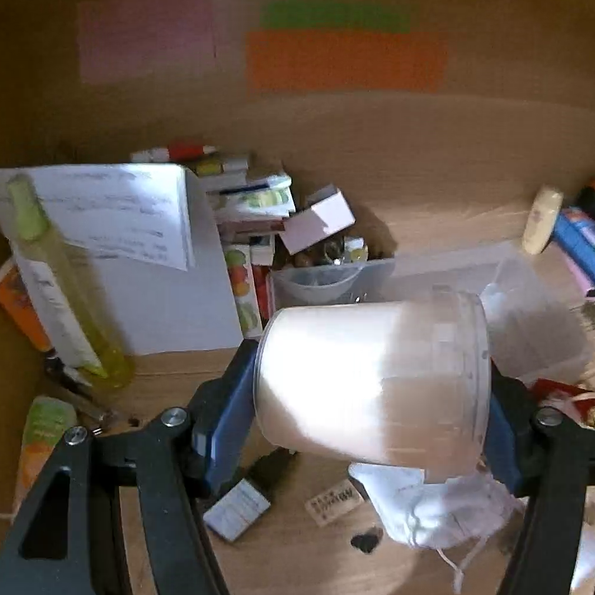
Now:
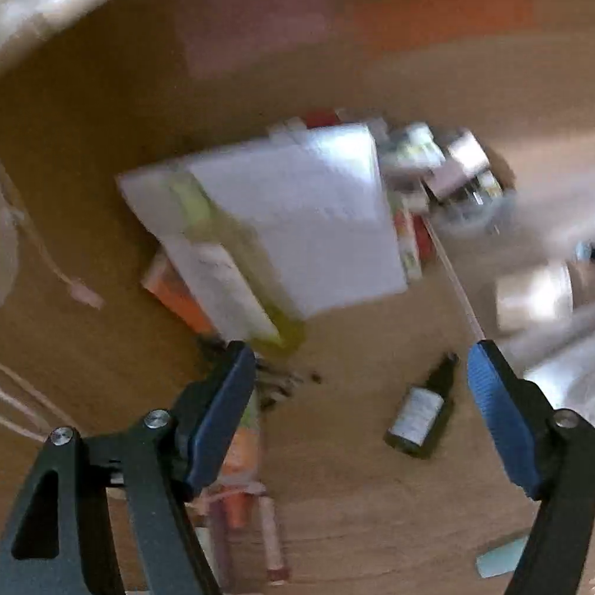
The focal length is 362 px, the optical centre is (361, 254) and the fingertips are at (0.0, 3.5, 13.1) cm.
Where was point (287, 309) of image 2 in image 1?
[116, 343]
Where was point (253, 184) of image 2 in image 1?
[76, 203]
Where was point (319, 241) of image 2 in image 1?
[152, 277]
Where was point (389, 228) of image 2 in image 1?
[223, 277]
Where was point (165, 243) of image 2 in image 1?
[13, 249]
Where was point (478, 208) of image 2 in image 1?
[336, 271]
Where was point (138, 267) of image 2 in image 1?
out of view
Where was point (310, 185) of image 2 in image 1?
[123, 212]
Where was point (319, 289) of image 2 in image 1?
[152, 328]
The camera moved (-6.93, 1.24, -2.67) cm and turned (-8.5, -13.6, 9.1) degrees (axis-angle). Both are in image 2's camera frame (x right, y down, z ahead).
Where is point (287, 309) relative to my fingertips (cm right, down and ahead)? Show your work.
In image 1: (116, 343)
Lens distortion: too large to triangulate
Depth by eye ≈ 36.5 cm
Right of the camera ≈ -7.6 cm
Down from the camera ≈ 5.7 cm
From the fingertips = (right, down, depth) - fingertips = (-7.6, 5.7, 36.5) - (0.0, 3.5, 13.1) = (-7.6, 2.2, 23.4) cm
If I closed now, would that point be between the fingertips? no
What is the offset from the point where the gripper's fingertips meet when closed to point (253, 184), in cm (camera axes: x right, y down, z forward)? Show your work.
In image 1: (76, 203)
Lens distortion: too large to triangulate
Depth by eye ≈ 25.0 cm
Right of the camera ≈ -7.7 cm
Down from the camera ≈ -5.1 cm
From the fingertips = (right, down, depth) - fingertips = (-7.7, -5.1, 25.0) - (0.0, 3.5, 13.1) = (-7.7, -8.6, 11.9) cm
If I closed now, would that point be between the fingertips? no
